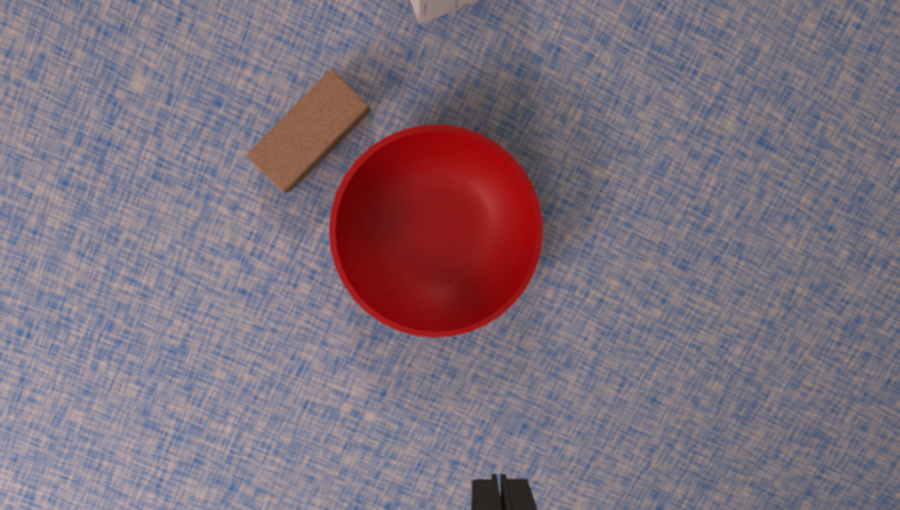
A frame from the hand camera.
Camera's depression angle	80 deg
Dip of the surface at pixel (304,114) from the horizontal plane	0 deg
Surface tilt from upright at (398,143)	27 deg
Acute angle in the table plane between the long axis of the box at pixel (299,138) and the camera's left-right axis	44 deg
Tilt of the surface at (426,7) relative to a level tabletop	90 deg
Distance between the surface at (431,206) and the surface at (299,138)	7 centimetres
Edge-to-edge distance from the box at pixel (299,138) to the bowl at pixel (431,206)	2 centimetres
